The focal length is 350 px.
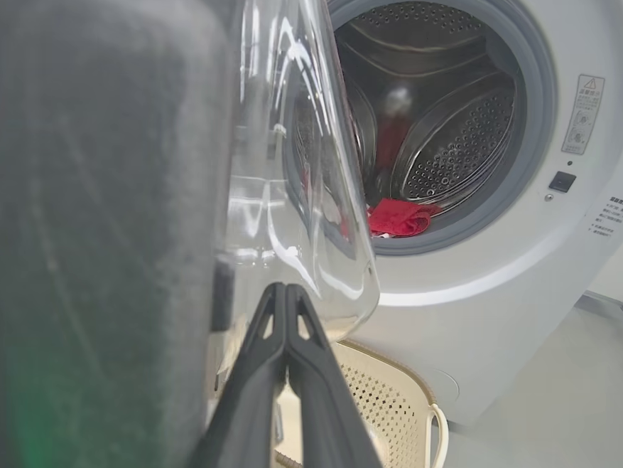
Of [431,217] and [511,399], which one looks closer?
[431,217]

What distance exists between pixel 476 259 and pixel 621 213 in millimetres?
157

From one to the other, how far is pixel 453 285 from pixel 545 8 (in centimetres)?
32.2

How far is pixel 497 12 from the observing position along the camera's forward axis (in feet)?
1.22

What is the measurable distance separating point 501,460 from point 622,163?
21.57 inches

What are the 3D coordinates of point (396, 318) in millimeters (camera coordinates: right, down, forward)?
(129, 128, 531)

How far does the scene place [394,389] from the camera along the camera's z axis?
506mm

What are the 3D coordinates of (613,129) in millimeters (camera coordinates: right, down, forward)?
(315, -109, 383)

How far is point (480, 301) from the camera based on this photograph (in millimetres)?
489

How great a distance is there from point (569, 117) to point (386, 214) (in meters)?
0.22

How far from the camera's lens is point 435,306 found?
1.672 ft

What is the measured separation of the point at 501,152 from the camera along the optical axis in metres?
0.43

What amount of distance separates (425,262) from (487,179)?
132 millimetres

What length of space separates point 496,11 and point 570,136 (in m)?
0.16

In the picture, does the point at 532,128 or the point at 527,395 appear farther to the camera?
the point at 527,395

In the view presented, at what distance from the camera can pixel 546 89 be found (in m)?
0.39

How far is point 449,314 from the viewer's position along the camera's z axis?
0.51 m

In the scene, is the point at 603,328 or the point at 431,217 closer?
the point at 431,217

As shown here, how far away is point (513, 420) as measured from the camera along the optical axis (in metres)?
0.70

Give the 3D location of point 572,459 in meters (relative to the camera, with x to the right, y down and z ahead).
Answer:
(0.496, 0.425, 0.650)

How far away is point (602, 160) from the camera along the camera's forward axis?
397mm
